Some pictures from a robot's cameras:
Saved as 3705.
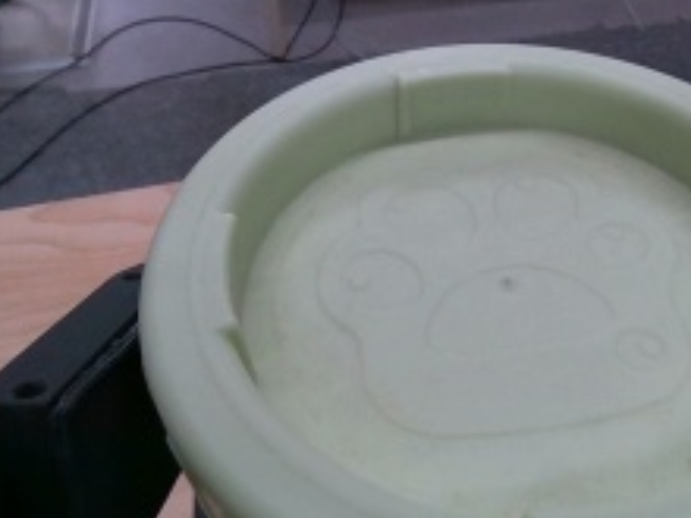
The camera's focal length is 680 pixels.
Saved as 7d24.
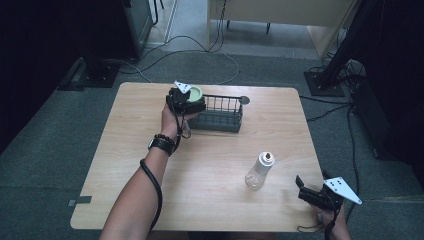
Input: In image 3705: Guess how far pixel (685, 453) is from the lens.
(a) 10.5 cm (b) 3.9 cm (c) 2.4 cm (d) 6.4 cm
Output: d
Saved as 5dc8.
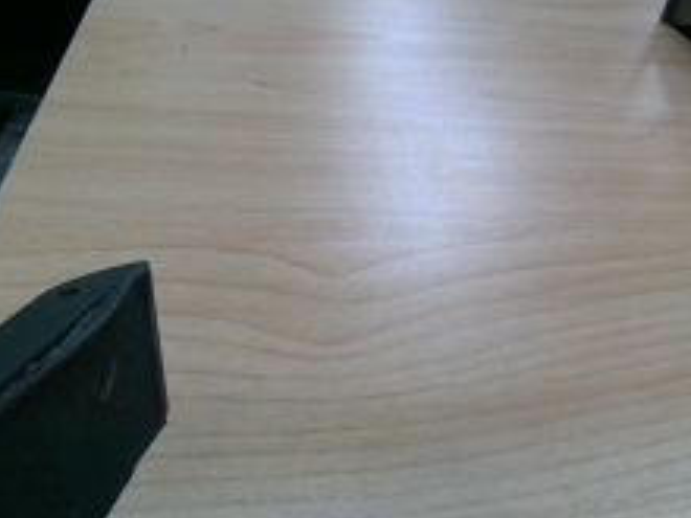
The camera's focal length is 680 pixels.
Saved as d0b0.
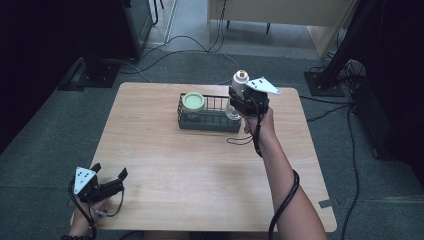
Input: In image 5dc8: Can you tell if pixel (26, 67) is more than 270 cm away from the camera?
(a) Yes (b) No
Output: b
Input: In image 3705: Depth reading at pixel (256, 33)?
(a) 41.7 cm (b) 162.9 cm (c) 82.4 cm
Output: b
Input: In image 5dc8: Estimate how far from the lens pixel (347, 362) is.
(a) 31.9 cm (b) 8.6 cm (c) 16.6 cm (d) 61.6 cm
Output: c
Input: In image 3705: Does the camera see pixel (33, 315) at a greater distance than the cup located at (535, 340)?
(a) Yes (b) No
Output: a
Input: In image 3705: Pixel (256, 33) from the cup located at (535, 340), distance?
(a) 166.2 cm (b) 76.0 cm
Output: a
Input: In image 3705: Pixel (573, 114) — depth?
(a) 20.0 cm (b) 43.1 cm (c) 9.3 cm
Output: c
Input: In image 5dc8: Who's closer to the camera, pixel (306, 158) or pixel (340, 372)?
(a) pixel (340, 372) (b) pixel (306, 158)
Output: a
